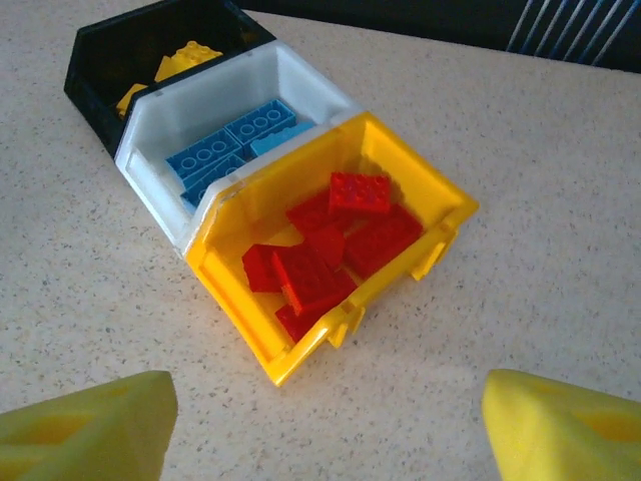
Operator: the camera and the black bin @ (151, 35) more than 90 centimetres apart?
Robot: nope
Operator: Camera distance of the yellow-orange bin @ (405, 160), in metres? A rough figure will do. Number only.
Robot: 0.30
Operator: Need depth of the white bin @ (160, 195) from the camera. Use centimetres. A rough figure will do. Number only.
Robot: 31
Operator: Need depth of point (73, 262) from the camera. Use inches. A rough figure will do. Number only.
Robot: 13
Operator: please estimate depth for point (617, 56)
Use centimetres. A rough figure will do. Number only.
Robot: 49
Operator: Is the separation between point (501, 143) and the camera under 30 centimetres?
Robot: nope
